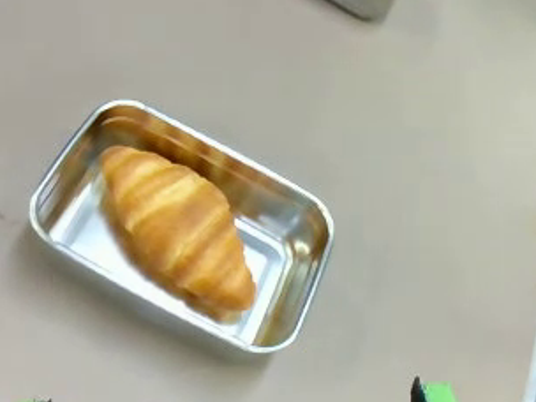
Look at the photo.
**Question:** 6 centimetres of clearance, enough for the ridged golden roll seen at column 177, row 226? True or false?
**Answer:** False.

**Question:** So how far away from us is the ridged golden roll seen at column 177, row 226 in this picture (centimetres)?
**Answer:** Roughly 41.5 centimetres.

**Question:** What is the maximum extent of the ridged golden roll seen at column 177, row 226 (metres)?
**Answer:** Approximately 0.127 metres.

